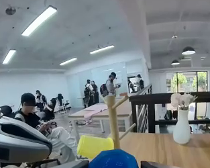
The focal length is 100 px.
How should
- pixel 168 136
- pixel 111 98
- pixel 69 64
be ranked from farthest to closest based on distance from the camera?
pixel 69 64 → pixel 168 136 → pixel 111 98

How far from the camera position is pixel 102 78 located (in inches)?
229.23

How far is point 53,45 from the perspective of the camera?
496.8 cm

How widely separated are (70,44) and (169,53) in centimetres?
582.8

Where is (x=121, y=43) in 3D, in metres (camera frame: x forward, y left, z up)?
(5.402, -0.818, 2.182)

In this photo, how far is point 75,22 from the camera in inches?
145.69

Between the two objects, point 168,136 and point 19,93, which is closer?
point 168,136

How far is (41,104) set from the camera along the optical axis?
179.71 inches

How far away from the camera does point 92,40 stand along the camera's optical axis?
17.170 feet

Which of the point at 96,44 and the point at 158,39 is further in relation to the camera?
the point at 96,44

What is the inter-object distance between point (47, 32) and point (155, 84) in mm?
6405

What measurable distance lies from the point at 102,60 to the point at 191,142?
5.721 meters

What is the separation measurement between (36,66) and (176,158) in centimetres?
667.0

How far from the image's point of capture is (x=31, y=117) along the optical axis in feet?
3.972

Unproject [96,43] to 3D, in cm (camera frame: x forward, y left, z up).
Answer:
(551.6, 44.2, 218.8)

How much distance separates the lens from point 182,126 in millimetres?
426

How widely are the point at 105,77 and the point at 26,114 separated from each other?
15.764ft

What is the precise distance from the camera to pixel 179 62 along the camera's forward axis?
5589mm

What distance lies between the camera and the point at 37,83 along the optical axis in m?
5.389

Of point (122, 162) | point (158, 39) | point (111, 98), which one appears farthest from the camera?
point (158, 39)

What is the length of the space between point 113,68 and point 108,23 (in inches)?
90.92

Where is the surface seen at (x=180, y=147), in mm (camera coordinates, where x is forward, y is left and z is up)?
(388, -410, -322)

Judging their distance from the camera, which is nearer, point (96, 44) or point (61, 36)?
point (61, 36)
